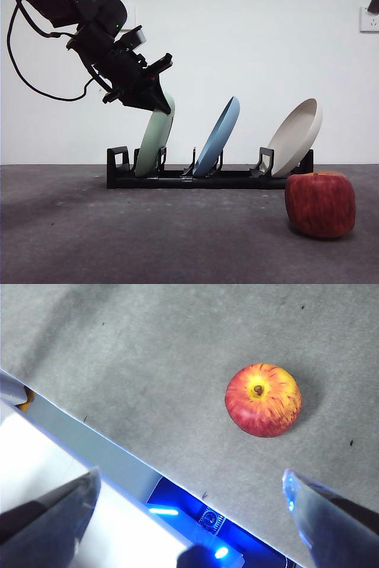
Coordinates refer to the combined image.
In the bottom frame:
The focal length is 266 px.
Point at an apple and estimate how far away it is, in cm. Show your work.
Pixel: (264, 400)
Edges: (236, 373), (290, 426)
Apparent size = √((290 - 236)² + (426 - 373)²) = 76 px
Actual size ≈ 7.2 cm
Depth = focal length × actual size / apparent size = 266 × 7.2 / 76 = 25.2 cm
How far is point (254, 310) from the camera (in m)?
0.341
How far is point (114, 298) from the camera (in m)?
0.445
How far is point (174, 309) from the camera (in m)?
0.391
